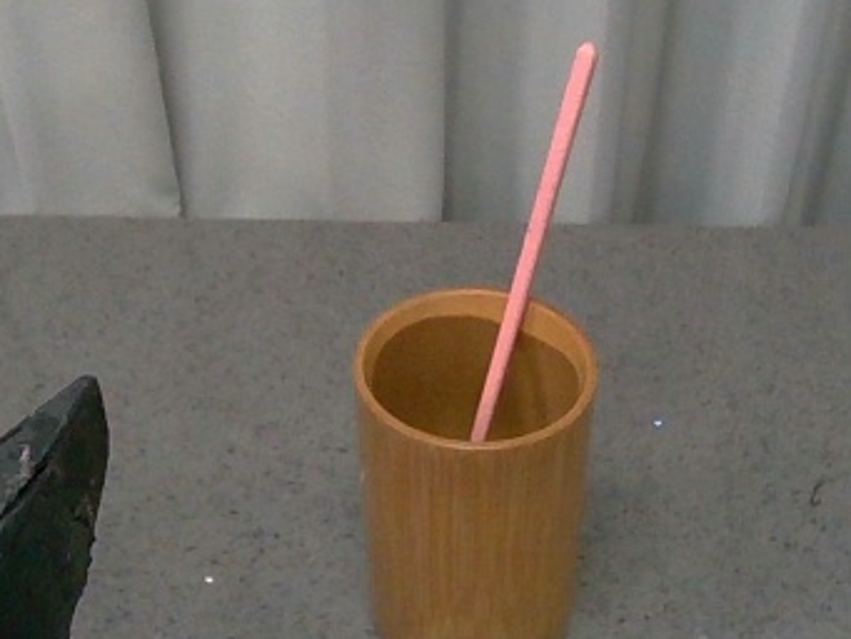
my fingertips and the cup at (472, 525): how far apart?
approx. 239 millimetres

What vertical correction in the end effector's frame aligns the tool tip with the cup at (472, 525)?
188 millimetres down

